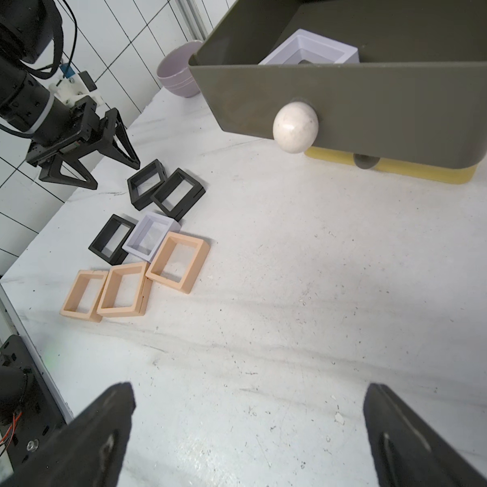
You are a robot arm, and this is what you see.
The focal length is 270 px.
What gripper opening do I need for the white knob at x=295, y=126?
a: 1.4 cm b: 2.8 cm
b
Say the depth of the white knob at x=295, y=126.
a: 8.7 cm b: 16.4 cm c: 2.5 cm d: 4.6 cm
b
